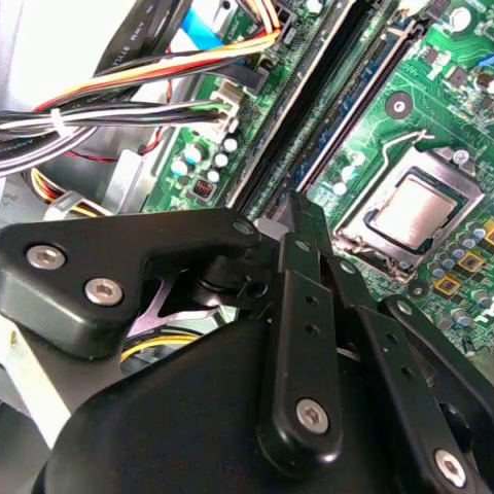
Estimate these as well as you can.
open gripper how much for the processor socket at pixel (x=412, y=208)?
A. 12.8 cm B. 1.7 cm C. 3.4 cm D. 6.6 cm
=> D
